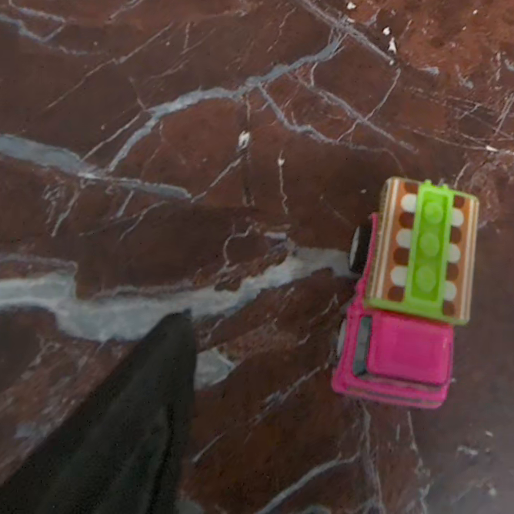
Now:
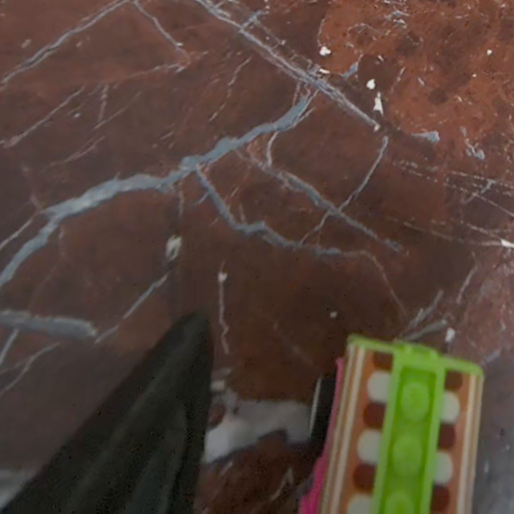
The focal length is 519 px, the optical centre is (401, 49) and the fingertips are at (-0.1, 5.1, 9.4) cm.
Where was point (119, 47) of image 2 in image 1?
out of view
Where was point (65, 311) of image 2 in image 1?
[167, 180]
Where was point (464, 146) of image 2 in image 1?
[457, 78]
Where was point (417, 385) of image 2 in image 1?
[435, 203]
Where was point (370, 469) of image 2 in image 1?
[405, 251]
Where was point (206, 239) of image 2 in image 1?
[268, 135]
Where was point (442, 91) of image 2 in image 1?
[439, 38]
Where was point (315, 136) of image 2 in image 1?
[346, 66]
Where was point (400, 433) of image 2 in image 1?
[424, 231]
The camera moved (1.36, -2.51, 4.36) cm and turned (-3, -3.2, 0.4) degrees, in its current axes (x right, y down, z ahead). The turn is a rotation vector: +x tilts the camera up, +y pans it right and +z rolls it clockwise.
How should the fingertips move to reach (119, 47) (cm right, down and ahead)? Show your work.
In image 1: out of view, so can't triangulate
Depth ≈ 13.5 cm
Right of the camera = (x - centre x) × depth / focal length = (119 - 401) × 13.5 / 519 = -7.3 cm
Down from the camera = (y - centre y) × depth / focal length = (47 - 49) × 13.5 / 519 = -0.1 cm
From the fingertips = (right, down, depth) - fingertips = (-7.3, -0.1, 13.5) - (-0.1, 5.1, 9.4) = (-7.2, -5.2, 4.1) cm
Would closing now pinch that exact spot? no
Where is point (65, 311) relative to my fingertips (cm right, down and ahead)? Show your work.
In image 1: (167, 180)
Lens distortion: small
With the camera's turn undone = (167, 180) rotated by (3, 3.2, -0.4) degrees = (204, 150)
Disparity in y = 150 - 311 = -161 px
Pixels from centre = 150 - 49 = 101 px
Depth = (focal length × move down - pixels from centre × move ahead) / disparity = (519 × (-2.51) - 101 × 4.36) / (-161) = (-1302.69 - 440.36) / (-161) = -1743.05 / (-161) = 10.8 cm
Right of the camera ≈ -7.0 cm
Down from the camera ≈ 5.1 cm
From the fingertips = (right, down, depth) - fingertips = (-7.0, 5.1, 10.8) - (-0.1, 5.1, 9.4) = (-6.9, 0.0, 1.4) cm
Would closing now pinch that exact spot? no
